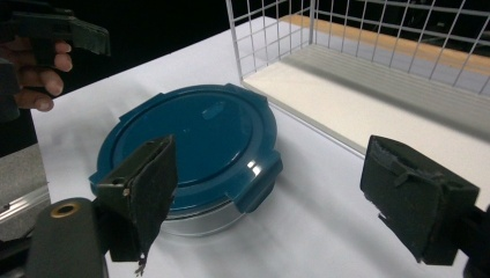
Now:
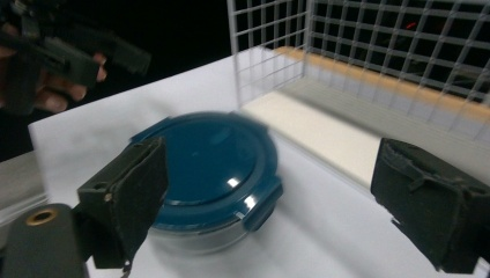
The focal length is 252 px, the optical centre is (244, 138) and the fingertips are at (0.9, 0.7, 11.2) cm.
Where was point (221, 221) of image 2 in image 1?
[212, 202]
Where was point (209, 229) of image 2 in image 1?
[200, 211]
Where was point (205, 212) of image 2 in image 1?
[196, 193]
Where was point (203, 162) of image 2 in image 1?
[195, 139]
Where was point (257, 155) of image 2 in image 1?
[253, 128]
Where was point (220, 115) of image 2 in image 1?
[214, 88]
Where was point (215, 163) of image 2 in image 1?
[208, 139]
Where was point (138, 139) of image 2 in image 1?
[127, 118]
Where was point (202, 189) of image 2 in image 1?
[193, 167]
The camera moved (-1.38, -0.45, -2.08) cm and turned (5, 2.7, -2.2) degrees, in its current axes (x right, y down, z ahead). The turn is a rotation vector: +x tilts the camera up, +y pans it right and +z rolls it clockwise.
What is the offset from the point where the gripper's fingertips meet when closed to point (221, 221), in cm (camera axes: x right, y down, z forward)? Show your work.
Same point in image 1: (212, 202)
Lens distortion: small
Without the rotation = (212, 202) rotated by (-5, -2.7, 2.2) degrees = (196, 225)
Disparity in x = 196 − 221 = -25 px
Pixels from centre = 196 − 244 = -48 px
Depth = (focal length × move right − pixels from centre × move ahead) / disparity = (252 × (-1.38) − (-48) × (-2.08)) / (-25) = (-347.76 − 99.84) / (-25) = -447.6 / (-25) = 17.9 cm
Right of the camera = (x − centre x) × depth / focal length = (221 − 244) × 17.9 / 252 = -1.6 cm
Down from the camera = (y − centre y) × depth / focal length = (221 − 138) × 17.9 / 252 = 5.9 cm
From the fingertips = (right, down, depth) − fingertips = (-1.6, 5.9, 17.9) − (0.9, 0.7, 11.2) = (-2.5, 5.2, 6.7) cm
Between the fingers? no
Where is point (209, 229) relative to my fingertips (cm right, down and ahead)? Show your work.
Same point in image 1: (200, 211)
Lens distortion: small
Without the rotation = (200, 211) rotated by (-5, -2.7, 2.2) degrees = (183, 234)
Disparity in x = 183 − 209 = -26 px
Pixels from centre = 183 − 244 = -61 px
Depth = (focal length × move right − pixels from centre × move ahead) / disparity = (252 × (-1.38) − (-61) × (-2.08)) / (-26) = (-347.76 − 126.88) / (-26) = -474.64 / (-26) = 18.3 cm
Right of the camera = (x − centre x) × depth / focal length = (209 − 244) × 18.3 / 252 = -2.5 cm
Down from the camera = (y − centre y) × depth / focal length = (229 − 138) × 18.3 / 252 = 6.6 cm
From the fingertips = (right, down, depth) − fingertips = (-2.5, 6.6, 18.3) − (0.9, 0.7, 11.2) = (-3.4, 5.9, 7.1) cm
Between the fingers? no
